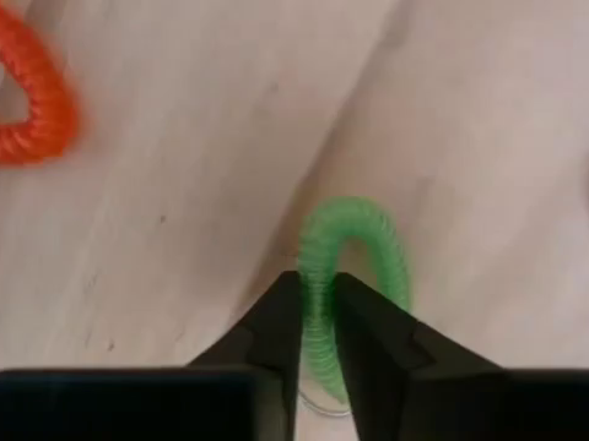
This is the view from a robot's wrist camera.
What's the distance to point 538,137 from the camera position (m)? Around 0.113 m.
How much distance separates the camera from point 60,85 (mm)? Around 96 mm.
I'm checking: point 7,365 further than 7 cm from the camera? Yes.
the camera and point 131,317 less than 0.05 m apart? No.
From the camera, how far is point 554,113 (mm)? Around 112 mm.
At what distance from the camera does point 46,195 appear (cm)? Around 10.2 cm.
